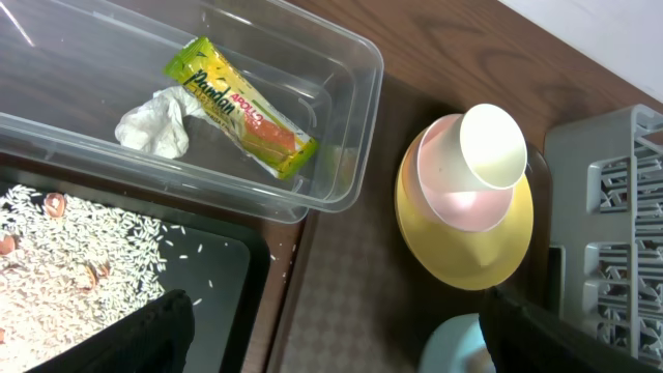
estimated depth of the white cup @ <492, 145> - 30.6 cm
the green-and-yellow wrapper @ <238, 109>-the white tissue @ <155, 123> closer to camera - the white tissue
the pink bowl @ <468, 212> depth (from camera) - 35.7 cm
depth of the yellow plate @ <467, 258> - 36.8 cm
estimated 3D distance, the white tissue @ <155, 123> to the black tray @ <224, 270> - 13.0 cm
more distant: the black tray @ <224, 270> or the spot at pixel <547, 245> - the spot at pixel <547, 245>
camera range to the spot at pixel <98, 316> - 24.7 cm
